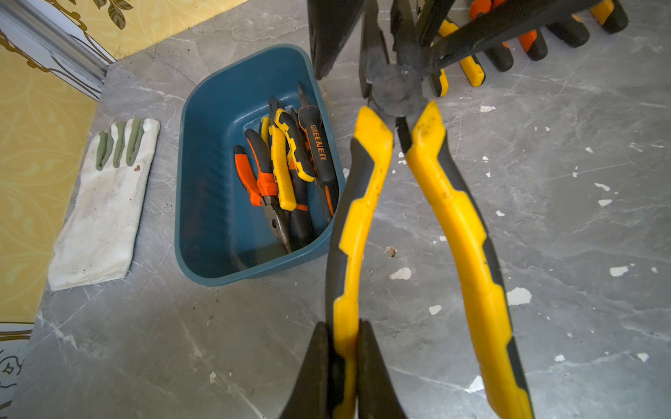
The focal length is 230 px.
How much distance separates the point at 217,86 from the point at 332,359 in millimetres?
328

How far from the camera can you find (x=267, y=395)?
213 millimetres

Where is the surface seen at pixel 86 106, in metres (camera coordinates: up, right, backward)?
(0.193, -0.542, -0.504)

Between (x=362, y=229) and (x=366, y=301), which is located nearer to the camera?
(x=362, y=229)

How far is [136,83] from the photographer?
45.4cm

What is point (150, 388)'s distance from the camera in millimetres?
242

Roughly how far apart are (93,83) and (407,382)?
786mm

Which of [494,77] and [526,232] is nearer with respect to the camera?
[526,232]

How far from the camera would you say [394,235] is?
23.3 cm

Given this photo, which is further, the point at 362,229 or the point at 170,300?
the point at 170,300

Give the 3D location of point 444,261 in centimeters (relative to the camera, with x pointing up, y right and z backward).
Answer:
(-5.1, 9.8, -21.4)

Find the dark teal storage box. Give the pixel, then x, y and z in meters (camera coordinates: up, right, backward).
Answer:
[203,189], at (0.014, -0.150, -0.262)

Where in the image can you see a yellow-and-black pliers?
[461,225]

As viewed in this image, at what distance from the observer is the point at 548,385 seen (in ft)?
0.555

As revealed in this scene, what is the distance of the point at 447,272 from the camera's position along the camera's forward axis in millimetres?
210

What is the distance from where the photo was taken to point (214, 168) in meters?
0.292

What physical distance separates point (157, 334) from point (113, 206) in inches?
7.71

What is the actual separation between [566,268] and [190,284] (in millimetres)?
368

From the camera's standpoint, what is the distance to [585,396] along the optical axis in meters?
0.163
